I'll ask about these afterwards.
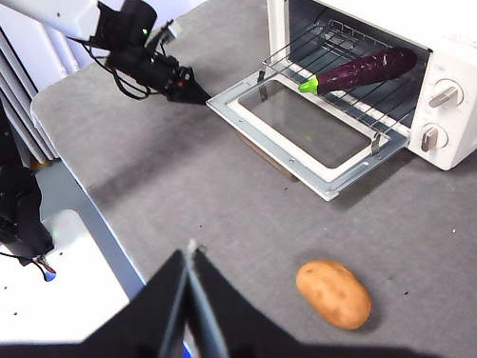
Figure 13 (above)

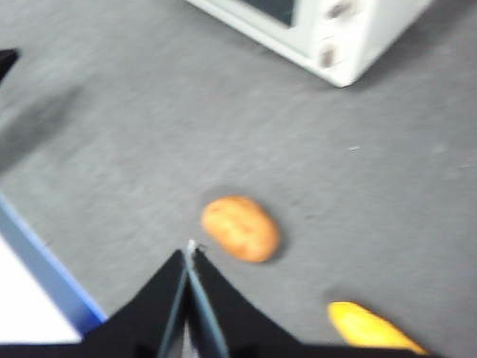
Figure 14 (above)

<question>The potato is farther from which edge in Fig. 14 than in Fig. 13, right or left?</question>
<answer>Right</answer>
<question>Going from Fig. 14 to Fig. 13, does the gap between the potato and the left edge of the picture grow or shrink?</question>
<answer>Grow</answer>
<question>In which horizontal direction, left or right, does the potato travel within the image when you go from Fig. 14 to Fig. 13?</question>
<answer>Right</answer>
